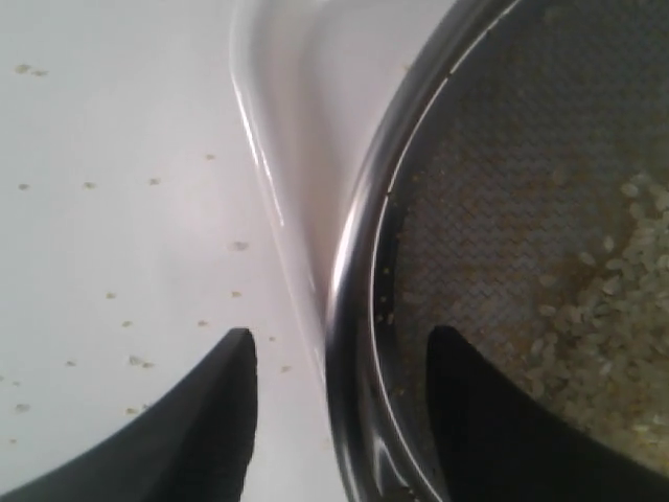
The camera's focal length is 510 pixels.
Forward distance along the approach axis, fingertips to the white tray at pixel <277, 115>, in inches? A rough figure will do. 2 inches
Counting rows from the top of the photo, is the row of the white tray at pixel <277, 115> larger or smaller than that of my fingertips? smaller
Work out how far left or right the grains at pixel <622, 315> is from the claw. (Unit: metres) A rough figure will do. right 0.08 metres
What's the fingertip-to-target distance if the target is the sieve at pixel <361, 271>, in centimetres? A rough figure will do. 3 centimetres
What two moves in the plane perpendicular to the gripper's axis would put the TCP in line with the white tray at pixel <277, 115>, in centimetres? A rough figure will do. left 2 centimetres, then up 5 centimetres
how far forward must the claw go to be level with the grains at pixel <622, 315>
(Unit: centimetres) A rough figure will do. 2 centimetres
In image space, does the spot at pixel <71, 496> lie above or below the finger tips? below
